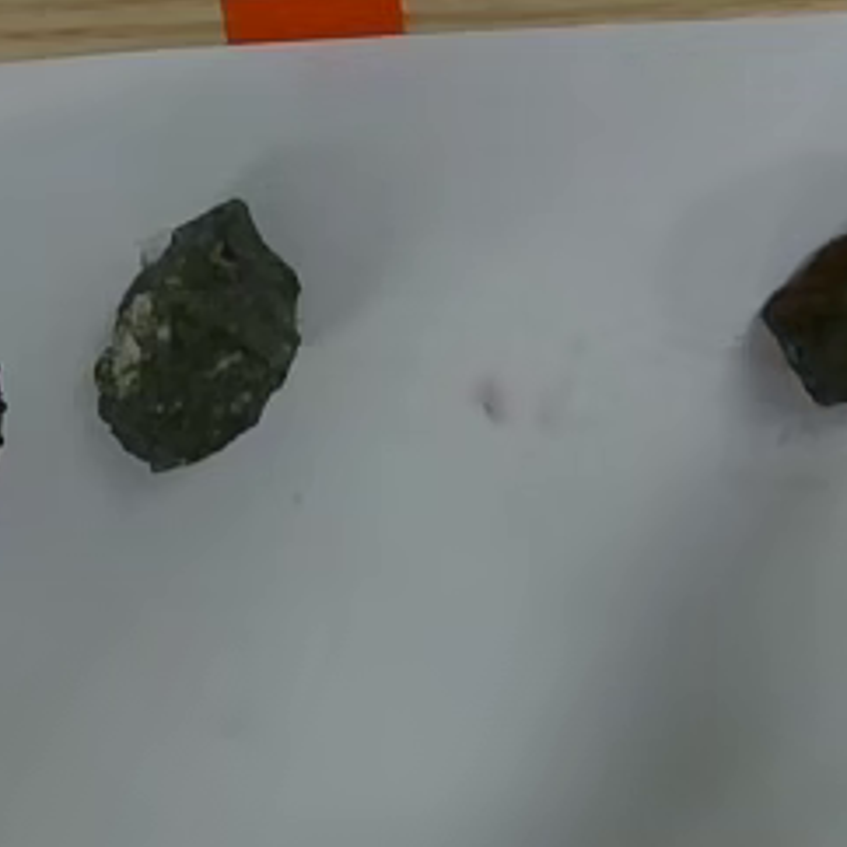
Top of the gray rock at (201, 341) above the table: 18mm
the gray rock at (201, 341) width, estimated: 19mm
